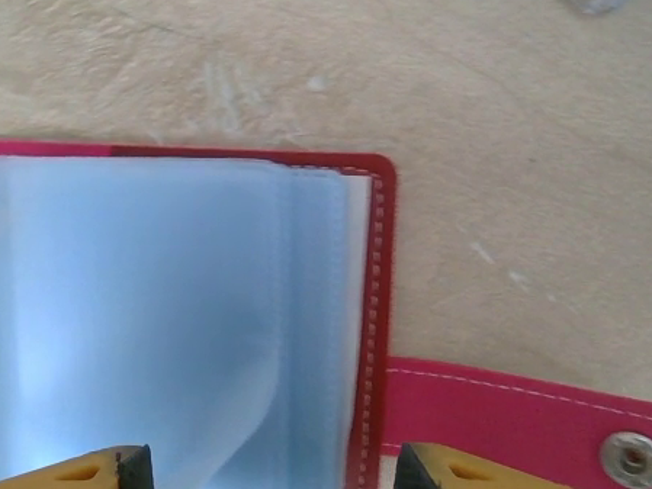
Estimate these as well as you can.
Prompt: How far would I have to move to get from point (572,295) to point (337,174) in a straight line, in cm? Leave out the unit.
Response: 5.6

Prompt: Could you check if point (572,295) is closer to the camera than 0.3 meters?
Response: yes

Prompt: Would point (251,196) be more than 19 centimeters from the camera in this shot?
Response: no

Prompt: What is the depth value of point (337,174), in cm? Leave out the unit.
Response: 11.7

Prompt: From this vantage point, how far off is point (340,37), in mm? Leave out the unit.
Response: 117

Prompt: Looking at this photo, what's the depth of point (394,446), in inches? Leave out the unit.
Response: 4.8

